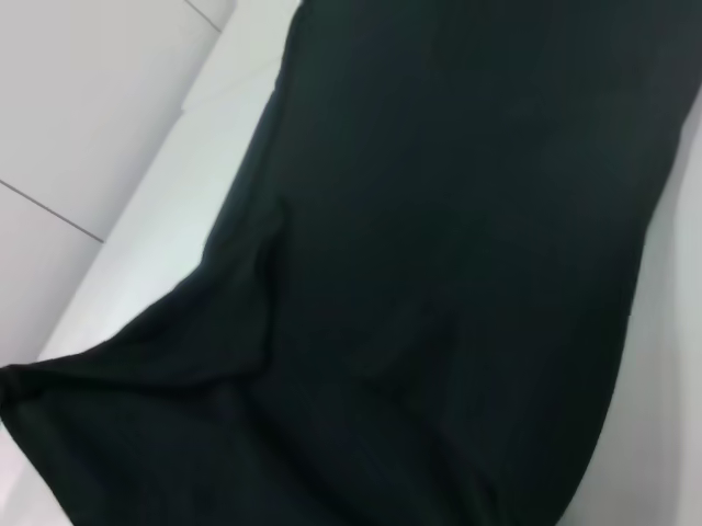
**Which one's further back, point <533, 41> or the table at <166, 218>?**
That's the table at <166, 218>.

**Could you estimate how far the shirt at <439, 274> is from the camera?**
I'd estimate 37.2 cm.

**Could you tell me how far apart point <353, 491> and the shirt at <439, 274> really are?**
12.4 cm

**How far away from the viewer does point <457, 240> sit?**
Maybe 37.5 cm.

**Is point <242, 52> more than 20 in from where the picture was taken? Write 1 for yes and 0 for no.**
1

